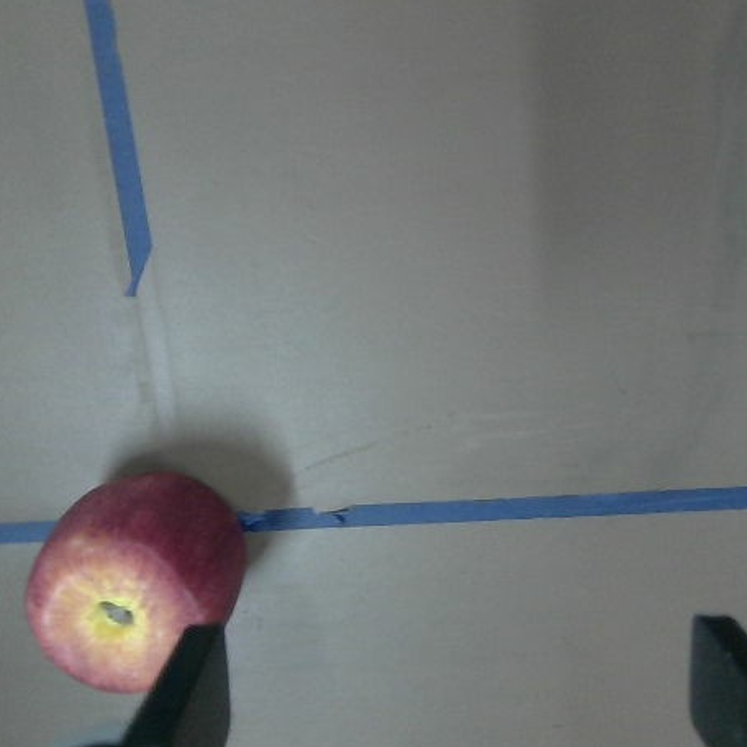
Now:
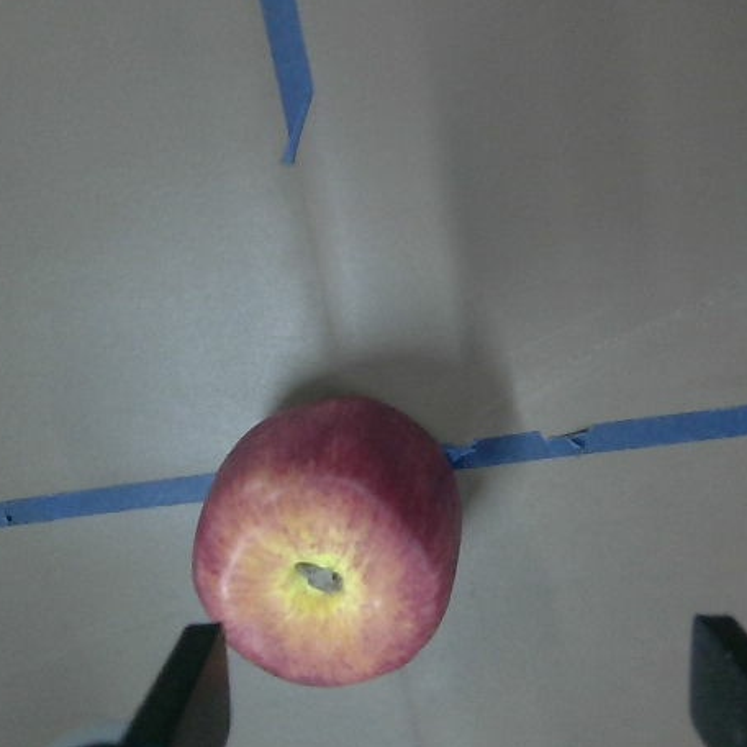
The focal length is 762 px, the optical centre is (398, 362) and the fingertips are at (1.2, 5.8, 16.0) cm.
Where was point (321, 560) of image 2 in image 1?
[117, 601]
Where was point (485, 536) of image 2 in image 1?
[270, 584]
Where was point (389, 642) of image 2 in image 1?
[164, 663]
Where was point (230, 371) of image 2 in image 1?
[78, 443]
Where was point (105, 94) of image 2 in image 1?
out of view
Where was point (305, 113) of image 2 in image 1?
[145, 261]
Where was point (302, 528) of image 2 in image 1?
[103, 578]
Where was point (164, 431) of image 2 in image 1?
[22, 484]
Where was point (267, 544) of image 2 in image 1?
[78, 588]
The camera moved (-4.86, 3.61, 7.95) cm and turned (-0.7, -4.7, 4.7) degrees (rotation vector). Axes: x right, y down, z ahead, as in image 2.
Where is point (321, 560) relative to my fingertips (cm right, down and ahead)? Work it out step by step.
In image 1: (117, 601)
Lens distortion: small
Without the rotation = (117, 601) rotated by (0.7, 4.7, -4.7) degrees = (206, 604)
Disparity in x = 206 - 321 = -115 px
Pixels from centre = 206 - 398 = -192 px
Depth = (focal length · move right - pixels from centre · move ahead) / disparity = (762 · (-4.86) - (-192) · 7.95) / (-115) = (-3703.32 - (-1526.4)) / (-115) = -2176.92 / (-115) = 18.9 cm
Right of the camera = (x - centre x) · depth / focal length = (321 - 398) · 18.9 / 762 = -1.9 cm
Down from the camera = (y - centre y) · depth / focal length = (560 - 362) · 18.9 / 762 = 4.9 cm
From the fingertips = (right, down, depth) - fingertips = (-1.9, 4.9, 18.9) - (1.2, 5.8, 16.0) = (-3.1, -0.9, 2.9) cm
If I closed now, would that point be between the fingertips? no
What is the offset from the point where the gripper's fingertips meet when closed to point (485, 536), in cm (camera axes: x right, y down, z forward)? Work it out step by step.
In image 1: (270, 584)
Lens distortion: small
Without the rotation = (270, 584) rotated by (0.7, 4.7, -4.7) degrees = (352, 579)
Disparity in x = 352 - 485 = -133 px
Pixels from centre = 352 - 398 = -46 px
Depth = (focal length · move right - pixels from centre · move ahead) / disparity = (762 · (-4.86) - (-46) · 7.95) / (-133) = (-3703.32 - (-365.7)) / (-133) = -3337.62 / (-133) = 25.1 cm
Right of the camera = (x - centre x) · depth / focal length = (485 - 398) · 25.1 / 762 = 2.9 cm
Down from the camera = (y - centre y) · depth / focal length = (536 - 362) · 25.1 / 762 = 5.7 cm
From the fingertips = (right, down, depth) - fingertips = (2.9, 5.7, 25.1) - (1.2, 5.8, 16.0) = (1.7, -0.1, 9.1) cm
If I closed now, would that point be between the fingertips? no
